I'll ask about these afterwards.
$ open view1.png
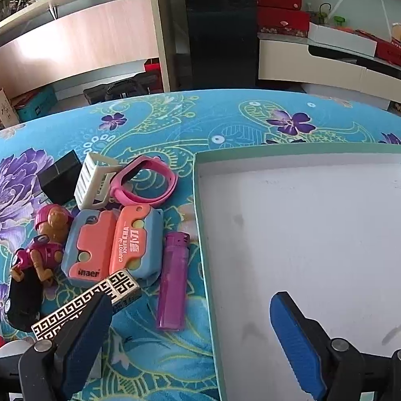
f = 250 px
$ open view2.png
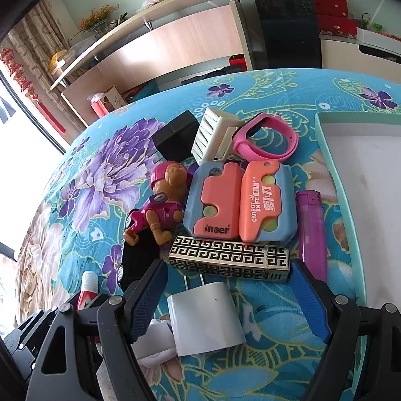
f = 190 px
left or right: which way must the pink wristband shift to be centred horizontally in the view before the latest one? right
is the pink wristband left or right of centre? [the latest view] right
